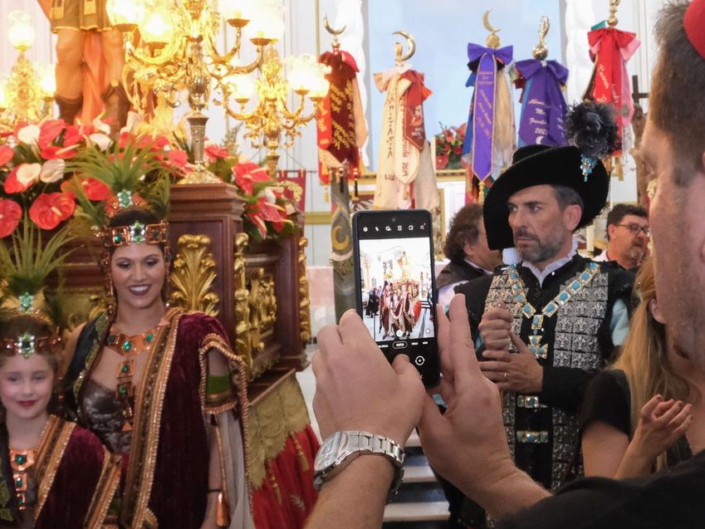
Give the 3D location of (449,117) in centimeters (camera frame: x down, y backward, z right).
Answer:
(-243, -1911, 161)

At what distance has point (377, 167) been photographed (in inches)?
588

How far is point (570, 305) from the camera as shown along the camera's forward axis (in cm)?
387

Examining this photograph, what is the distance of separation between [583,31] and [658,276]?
15.6 meters

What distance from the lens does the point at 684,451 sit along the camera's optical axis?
98.5 inches

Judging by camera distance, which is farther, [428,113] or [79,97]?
[428,113]

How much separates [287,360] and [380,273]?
4402mm

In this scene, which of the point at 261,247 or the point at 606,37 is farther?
the point at 606,37

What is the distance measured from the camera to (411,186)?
544 inches

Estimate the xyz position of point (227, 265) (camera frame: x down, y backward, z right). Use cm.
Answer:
(0, -492, -51)

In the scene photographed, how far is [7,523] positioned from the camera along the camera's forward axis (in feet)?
12.5

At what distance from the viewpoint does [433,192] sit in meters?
14.1

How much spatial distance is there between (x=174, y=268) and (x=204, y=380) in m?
0.87

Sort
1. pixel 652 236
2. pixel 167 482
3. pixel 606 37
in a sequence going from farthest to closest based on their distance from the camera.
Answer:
pixel 606 37 > pixel 167 482 > pixel 652 236

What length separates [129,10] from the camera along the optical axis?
6.41 meters

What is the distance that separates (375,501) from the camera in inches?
47.6

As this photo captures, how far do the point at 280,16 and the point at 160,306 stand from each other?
354cm

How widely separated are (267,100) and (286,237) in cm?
244

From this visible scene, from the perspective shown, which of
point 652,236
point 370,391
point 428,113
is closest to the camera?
point 652,236

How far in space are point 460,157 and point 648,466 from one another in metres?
15.7

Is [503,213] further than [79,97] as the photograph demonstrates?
No

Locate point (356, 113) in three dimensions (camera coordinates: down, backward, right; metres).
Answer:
(-1.70, -13.07, 0.05)

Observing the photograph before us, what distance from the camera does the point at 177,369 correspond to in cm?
401
